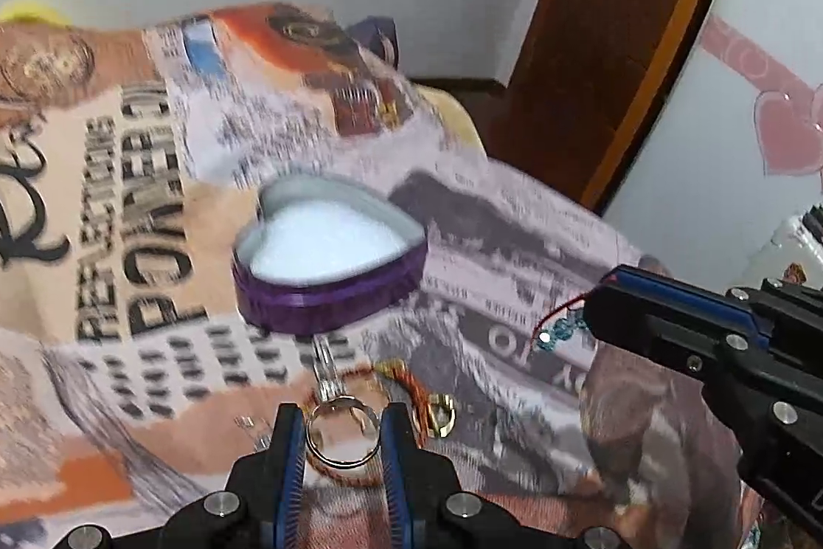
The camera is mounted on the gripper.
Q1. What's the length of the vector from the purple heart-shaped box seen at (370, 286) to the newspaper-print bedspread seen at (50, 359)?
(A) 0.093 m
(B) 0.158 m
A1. (B) 0.158 m

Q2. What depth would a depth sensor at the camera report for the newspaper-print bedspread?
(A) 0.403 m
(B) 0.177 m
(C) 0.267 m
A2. (B) 0.177 m

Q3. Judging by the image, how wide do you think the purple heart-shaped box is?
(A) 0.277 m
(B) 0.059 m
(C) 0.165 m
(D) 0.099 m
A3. (D) 0.099 m

